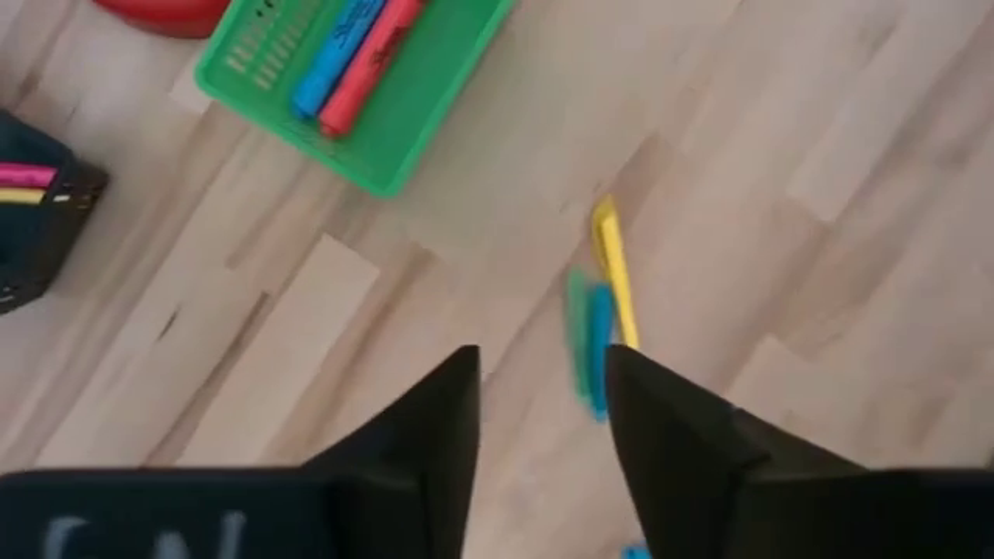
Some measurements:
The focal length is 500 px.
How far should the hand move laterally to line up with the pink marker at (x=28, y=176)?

left: 28.1 cm

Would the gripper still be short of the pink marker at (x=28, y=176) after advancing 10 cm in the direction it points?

yes

